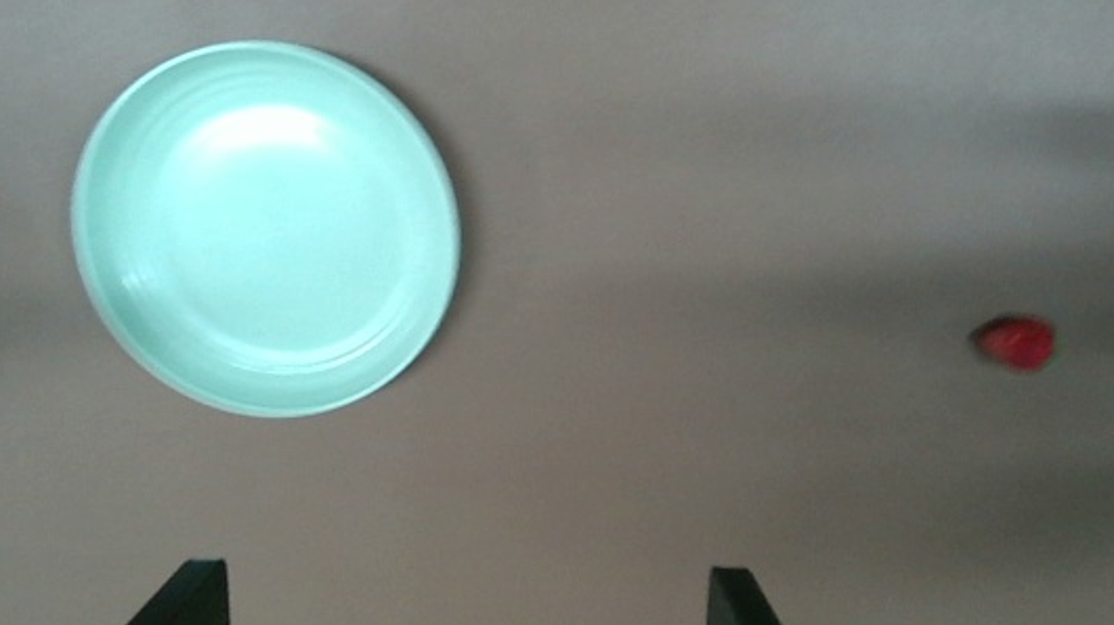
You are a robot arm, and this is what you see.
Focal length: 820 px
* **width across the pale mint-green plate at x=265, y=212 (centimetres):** 20.1
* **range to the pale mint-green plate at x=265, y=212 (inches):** 17.4
